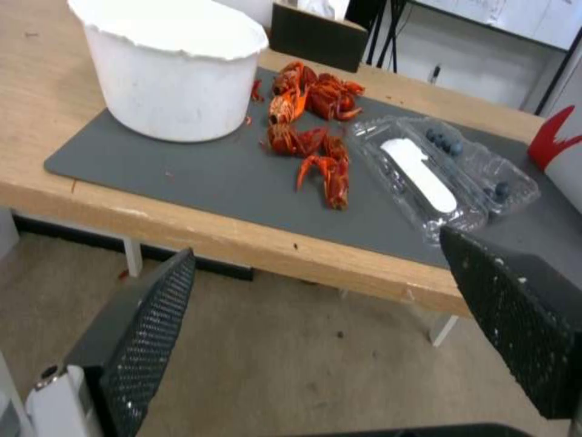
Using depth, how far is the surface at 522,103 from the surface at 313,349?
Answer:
Roughly 329.4cm in a straight line.
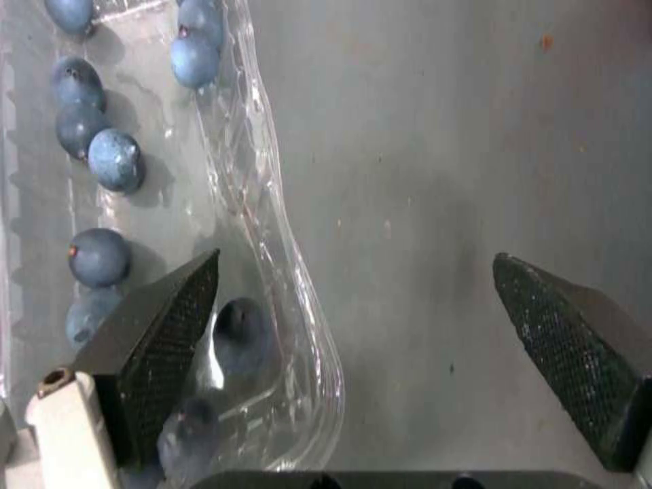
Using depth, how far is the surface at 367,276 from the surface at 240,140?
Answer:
Roughly 7.7cm in a straight line.
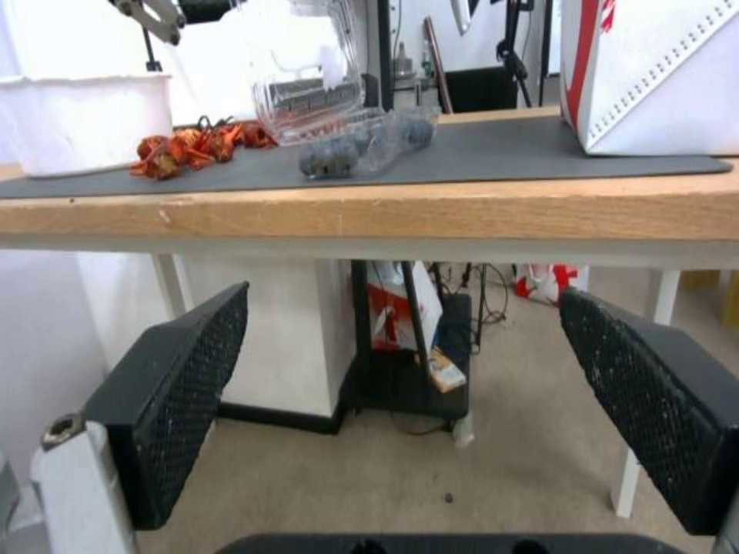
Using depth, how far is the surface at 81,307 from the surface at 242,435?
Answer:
Roughly 69.9cm in a straight line.
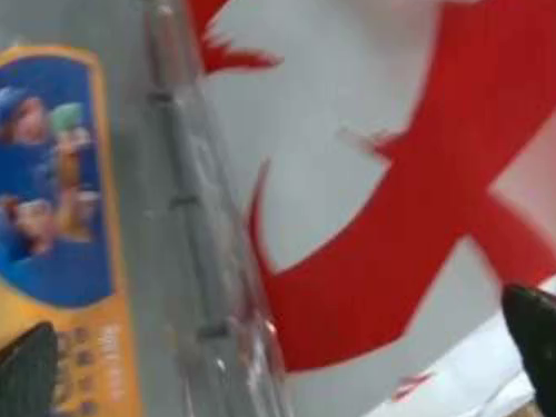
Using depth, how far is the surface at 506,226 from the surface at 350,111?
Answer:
Roughly 9.3cm in a straight line.
